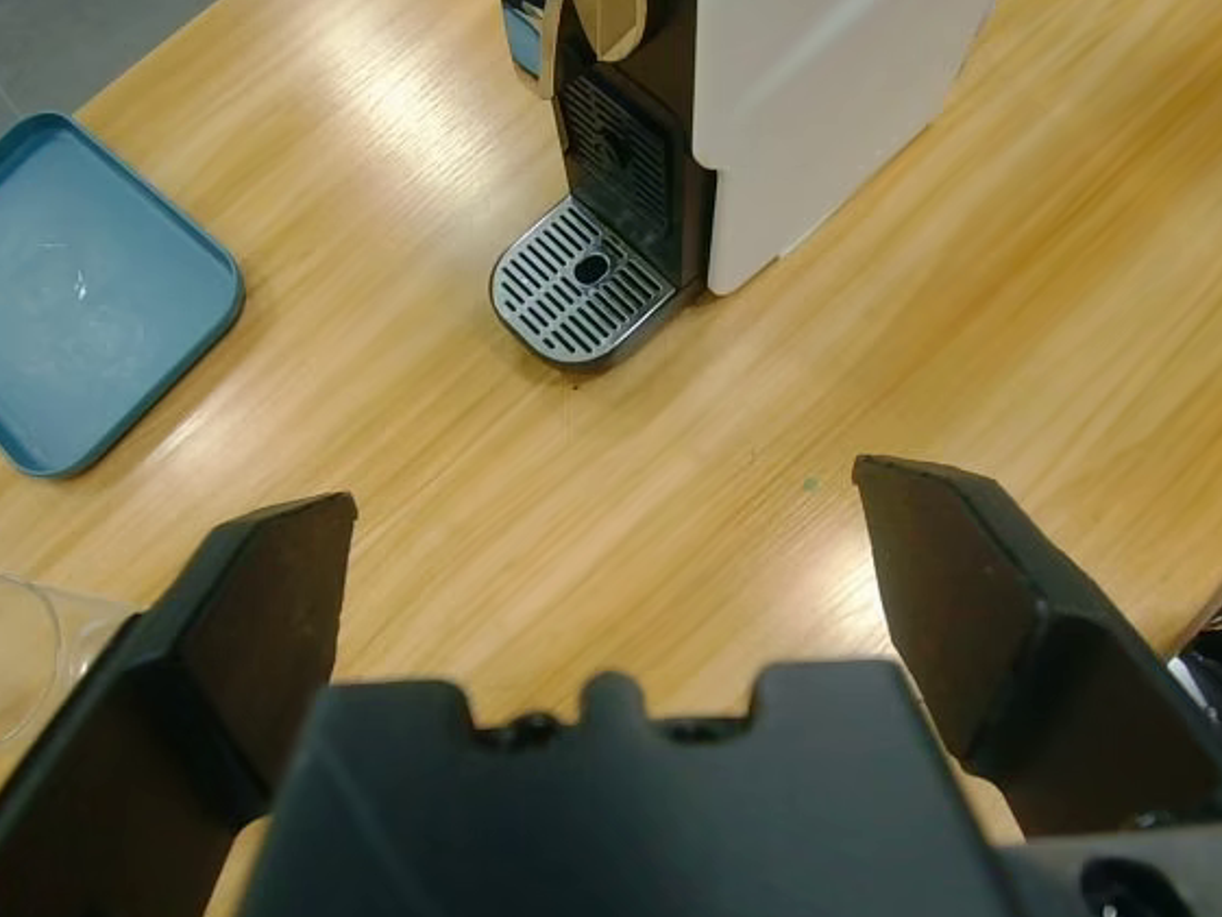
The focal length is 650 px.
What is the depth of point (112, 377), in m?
0.376
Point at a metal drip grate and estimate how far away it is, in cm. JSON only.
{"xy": [573, 288], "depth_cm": 33.7}
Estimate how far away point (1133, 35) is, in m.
0.370
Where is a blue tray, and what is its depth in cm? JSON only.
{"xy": [59, 295], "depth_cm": 39.2}
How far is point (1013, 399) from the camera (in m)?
0.329
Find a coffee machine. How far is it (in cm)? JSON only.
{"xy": [728, 105], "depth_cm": 22.7}
